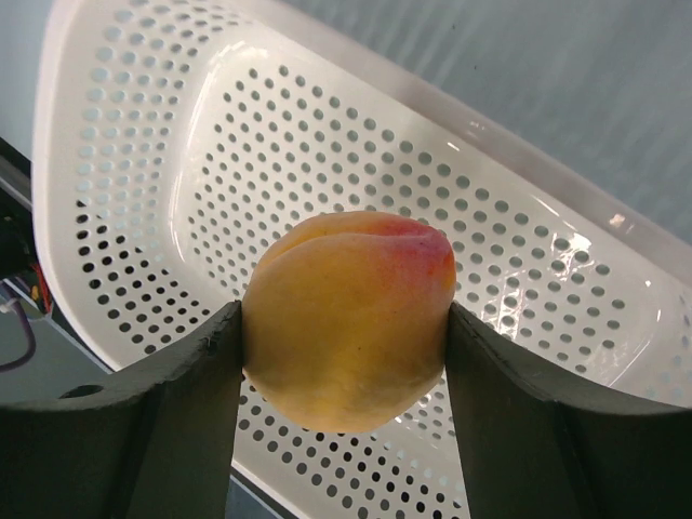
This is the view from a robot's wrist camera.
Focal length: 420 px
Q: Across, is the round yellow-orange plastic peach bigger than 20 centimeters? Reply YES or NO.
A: NO.
